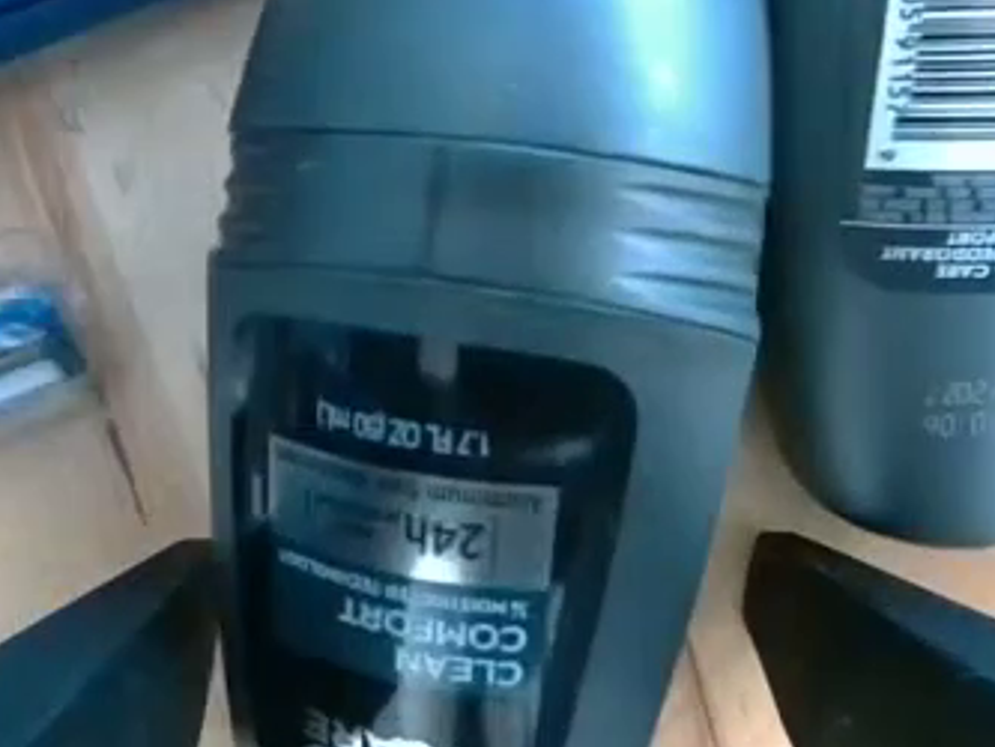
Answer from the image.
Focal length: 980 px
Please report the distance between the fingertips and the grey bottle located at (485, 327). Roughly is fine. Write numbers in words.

two inches

